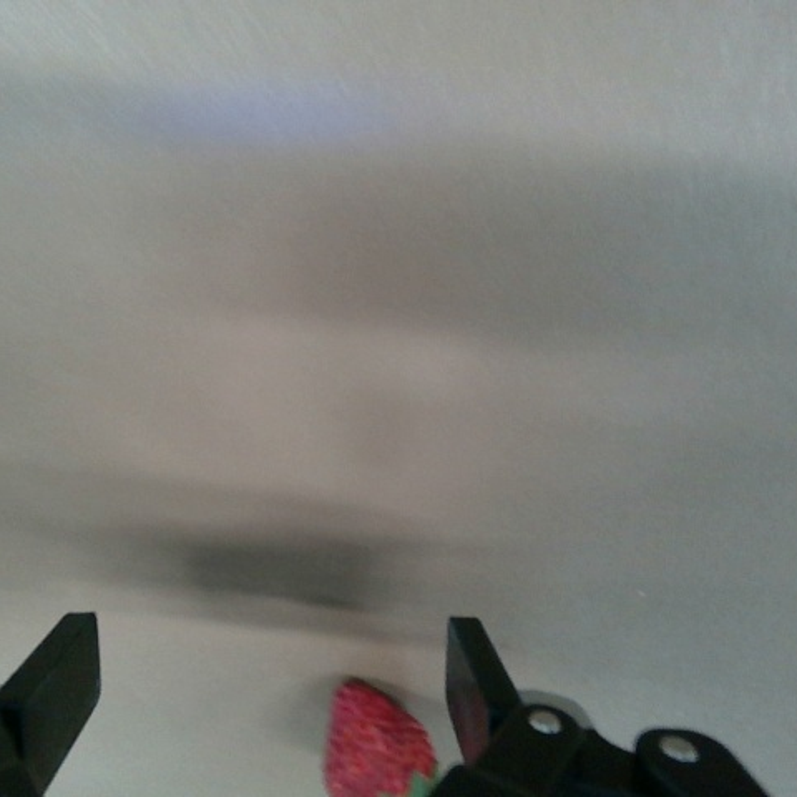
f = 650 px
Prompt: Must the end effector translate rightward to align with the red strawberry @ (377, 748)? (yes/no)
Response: Yes

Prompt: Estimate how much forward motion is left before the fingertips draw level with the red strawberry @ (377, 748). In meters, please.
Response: 0.007 m

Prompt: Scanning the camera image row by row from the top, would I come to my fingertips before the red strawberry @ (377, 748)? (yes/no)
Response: Yes

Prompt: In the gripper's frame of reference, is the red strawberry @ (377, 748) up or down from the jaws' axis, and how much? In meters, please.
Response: 0.037 m down

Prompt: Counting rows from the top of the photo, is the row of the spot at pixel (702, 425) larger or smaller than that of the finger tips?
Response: Smaller

